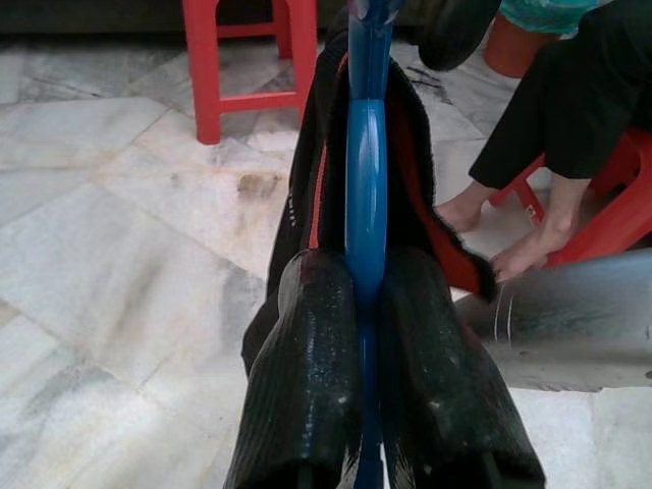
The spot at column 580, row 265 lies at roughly 299 millimeters from the camera.
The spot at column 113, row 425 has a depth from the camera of 728 millimeters.
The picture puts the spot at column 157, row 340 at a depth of 816 millimeters.
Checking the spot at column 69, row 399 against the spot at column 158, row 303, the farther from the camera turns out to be the spot at column 158, row 303.
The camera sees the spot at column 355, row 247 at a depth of 84 millimeters.
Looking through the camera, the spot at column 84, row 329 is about 809 millimeters away.
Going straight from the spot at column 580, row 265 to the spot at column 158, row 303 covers 786 millimeters.
